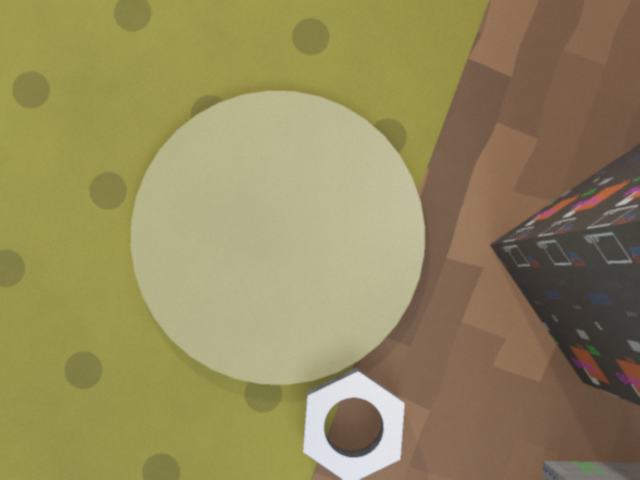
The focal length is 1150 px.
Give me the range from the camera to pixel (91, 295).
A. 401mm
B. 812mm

A

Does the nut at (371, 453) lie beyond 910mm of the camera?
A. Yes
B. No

B

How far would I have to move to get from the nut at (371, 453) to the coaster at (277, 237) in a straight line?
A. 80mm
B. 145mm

A

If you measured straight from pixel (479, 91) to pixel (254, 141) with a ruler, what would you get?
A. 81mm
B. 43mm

A

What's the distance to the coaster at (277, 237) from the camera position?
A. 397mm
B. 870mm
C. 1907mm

A

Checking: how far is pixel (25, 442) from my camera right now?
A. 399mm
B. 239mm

A

